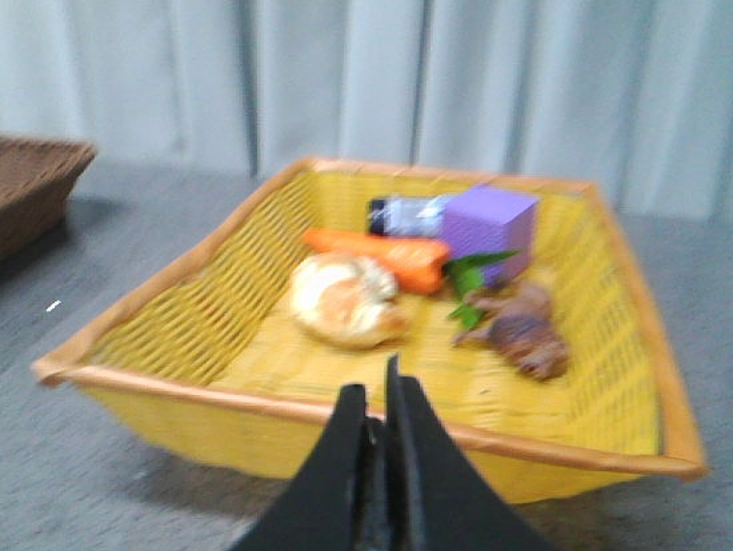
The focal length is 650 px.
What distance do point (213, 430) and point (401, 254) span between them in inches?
9.88

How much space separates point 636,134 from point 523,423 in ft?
1.502

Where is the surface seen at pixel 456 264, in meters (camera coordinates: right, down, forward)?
(0.068, -0.008, 0.493)

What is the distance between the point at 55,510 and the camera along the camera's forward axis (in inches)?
13.01

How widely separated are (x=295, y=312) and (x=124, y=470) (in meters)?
0.147

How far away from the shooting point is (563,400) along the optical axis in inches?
15.99

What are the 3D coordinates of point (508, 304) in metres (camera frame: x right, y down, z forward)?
(0.097, 0.020, 0.449)

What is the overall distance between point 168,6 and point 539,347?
58.0cm

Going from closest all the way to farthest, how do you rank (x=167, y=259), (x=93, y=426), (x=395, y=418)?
1. (x=395, y=418)
2. (x=93, y=426)
3. (x=167, y=259)

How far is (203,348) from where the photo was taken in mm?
408

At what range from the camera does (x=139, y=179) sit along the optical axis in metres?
0.780

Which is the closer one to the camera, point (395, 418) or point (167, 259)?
point (395, 418)

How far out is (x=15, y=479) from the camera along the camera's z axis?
0.348m

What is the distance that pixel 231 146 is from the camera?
79.4 centimetres

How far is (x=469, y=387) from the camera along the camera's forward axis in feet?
1.374

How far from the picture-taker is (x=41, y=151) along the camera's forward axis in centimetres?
65.5

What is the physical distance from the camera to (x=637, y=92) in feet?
2.294

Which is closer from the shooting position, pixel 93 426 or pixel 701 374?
pixel 93 426

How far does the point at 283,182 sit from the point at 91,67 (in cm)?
36.5

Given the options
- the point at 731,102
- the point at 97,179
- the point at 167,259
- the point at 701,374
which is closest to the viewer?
the point at 701,374

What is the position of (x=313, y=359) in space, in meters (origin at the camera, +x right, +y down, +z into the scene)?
(-0.035, 0.055, 0.436)

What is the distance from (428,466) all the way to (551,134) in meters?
0.685

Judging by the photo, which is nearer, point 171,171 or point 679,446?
point 679,446
